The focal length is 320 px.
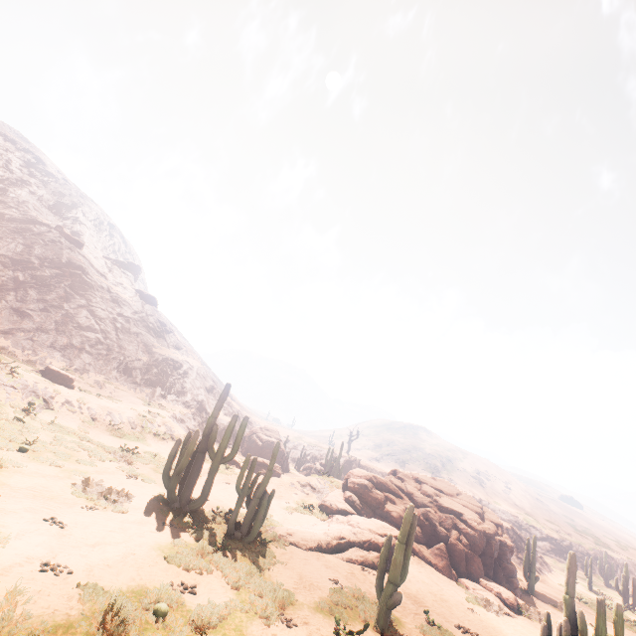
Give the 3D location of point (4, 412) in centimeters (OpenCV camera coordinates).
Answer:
(-1631, 494, 1655)

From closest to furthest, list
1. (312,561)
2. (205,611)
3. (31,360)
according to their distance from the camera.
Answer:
1. (205,611)
2. (312,561)
3. (31,360)

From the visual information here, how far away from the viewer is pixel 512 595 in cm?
1669

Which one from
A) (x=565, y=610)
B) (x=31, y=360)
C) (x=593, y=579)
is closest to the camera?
(x=565, y=610)

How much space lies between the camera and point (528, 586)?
2202 cm

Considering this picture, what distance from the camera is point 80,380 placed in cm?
3225

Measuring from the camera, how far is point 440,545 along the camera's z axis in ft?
63.0

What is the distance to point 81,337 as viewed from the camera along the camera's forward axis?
37.6 metres

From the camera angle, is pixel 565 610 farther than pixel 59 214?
No

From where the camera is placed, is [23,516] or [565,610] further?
[565,610]

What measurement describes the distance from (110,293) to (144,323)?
647cm

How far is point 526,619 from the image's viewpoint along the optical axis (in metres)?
15.6

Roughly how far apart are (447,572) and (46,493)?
785 inches

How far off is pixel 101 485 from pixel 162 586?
6.91m

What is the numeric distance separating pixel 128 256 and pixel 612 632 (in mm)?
93450

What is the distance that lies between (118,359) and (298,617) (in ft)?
130

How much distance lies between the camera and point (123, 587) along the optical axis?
720cm

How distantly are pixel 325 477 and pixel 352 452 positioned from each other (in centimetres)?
5025

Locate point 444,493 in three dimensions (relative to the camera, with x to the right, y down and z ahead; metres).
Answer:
(9.86, 13.65, 24.75)

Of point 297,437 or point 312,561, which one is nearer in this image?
point 312,561

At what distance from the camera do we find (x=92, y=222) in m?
69.5

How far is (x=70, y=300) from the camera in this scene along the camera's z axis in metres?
40.2

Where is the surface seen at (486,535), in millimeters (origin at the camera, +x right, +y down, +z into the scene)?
(10536, 13582, 19891)
